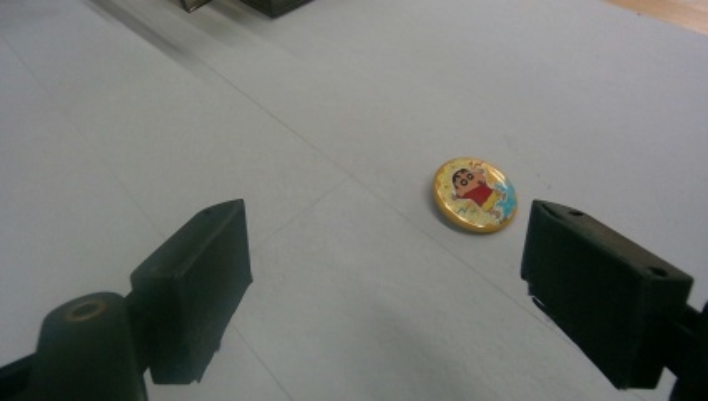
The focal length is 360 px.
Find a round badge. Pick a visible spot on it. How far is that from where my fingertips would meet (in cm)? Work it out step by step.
Where the fingertips would meet: pixel (382, 221), depth: about 11.2 cm
Round badge: pixel (473, 189), depth: about 18.5 cm
Ahead = object depth - fingertip depth = 18.5 - 11.2 = 7.3 cm
Right of the fingertips: about 5.2 cm
Down from the fingertips: about -1.2 cm
Total distance = sqrt(ahead^2 + right^2 + down^2) = sqrt(7.3^2 + 5.2^2 + (-1.2)^2) = 9.0 cm
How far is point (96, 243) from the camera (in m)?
0.175
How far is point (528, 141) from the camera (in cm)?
21.8
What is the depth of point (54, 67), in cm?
25.7
